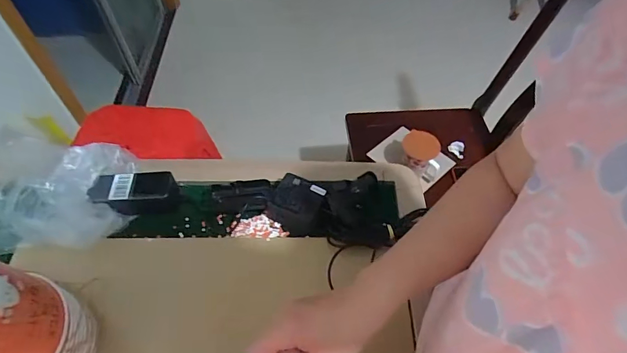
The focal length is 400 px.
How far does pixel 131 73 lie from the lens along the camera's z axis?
2246 millimetres

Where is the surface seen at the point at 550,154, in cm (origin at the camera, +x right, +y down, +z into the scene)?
(17.0, -1.6, 28.4)

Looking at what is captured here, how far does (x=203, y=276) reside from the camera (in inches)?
22.74

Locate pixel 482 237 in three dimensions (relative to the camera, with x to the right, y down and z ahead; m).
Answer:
(0.154, 0.056, 0.362)

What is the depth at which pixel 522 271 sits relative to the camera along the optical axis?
0.881 ft

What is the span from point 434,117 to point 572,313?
101.7cm

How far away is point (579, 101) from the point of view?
25.3 cm

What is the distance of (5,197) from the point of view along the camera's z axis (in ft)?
2.014

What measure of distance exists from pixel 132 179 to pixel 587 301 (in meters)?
0.623

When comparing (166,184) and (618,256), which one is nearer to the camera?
(618,256)

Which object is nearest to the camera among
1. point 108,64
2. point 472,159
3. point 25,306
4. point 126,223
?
point 25,306

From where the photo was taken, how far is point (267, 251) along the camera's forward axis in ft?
1.959

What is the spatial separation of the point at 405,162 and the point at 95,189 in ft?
2.352

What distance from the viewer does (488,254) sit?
320 millimetres

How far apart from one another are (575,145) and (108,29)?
2.408 meters

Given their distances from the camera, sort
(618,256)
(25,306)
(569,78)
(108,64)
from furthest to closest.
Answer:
(108,64) → (25,306) → (569,78) → (618,256)

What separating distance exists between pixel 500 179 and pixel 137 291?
50.7cm

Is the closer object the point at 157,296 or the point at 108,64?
the point at 157,296

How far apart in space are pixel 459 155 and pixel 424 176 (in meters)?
0.161

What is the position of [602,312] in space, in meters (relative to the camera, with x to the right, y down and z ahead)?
(0.158, 0.074, 0.217)

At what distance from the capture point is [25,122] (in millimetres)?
1063

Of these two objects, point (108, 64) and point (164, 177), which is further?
point (108, 64)

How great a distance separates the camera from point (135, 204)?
2.155 feet
